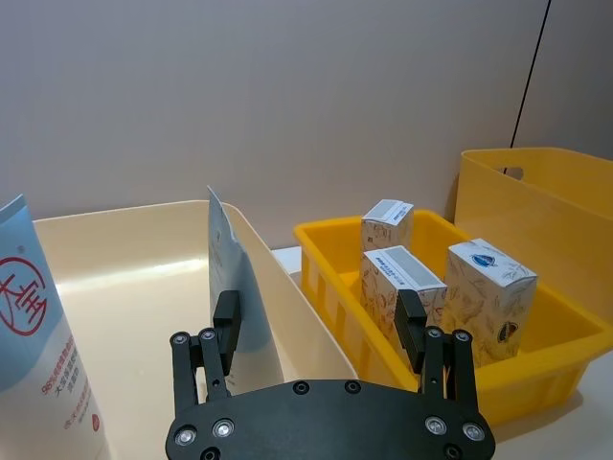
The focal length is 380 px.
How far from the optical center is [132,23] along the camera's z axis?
13.79 inches

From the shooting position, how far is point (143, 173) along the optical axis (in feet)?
1.359

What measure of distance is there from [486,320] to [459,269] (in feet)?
0.143

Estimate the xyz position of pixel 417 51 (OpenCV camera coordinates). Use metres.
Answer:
(0.138, -0.223, 0.462)

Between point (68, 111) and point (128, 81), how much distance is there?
0.212ft

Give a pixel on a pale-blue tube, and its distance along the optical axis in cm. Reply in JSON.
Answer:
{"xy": [240, 288], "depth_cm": 18.5}

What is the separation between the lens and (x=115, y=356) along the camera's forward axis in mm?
331

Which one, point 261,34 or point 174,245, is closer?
point 261,34

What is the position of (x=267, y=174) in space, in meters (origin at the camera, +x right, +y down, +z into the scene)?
(-0.047, -0.070, 0.465)

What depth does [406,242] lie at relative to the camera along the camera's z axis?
396 millimetres

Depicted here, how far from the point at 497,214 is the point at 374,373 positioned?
309mm

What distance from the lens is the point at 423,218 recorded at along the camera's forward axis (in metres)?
0.457

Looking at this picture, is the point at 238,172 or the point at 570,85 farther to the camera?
the point at 570,85

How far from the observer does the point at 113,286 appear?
419 millimetres

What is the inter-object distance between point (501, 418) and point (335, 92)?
367 mm

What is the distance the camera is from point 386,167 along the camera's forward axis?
1.713ft

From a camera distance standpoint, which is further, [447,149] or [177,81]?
[447,149]

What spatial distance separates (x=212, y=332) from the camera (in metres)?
0.160
